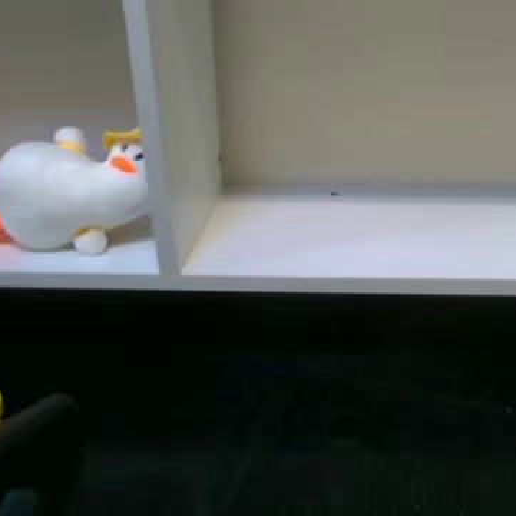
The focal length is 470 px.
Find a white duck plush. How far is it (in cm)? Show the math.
Position in the image: (68, 195)
Endpoints: (34, 249), (36, 143)
Span in the image = sqrt((36 - 34)**2 + (249 - 143)**2) = 106 px
Real span ~ 7.2 cm
Depth = focal length * real span / span in the image = 470 * 7.2 / 106 = 31.9 cm
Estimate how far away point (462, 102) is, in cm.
43.9
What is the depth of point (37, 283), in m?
0.31
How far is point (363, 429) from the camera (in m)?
0.30
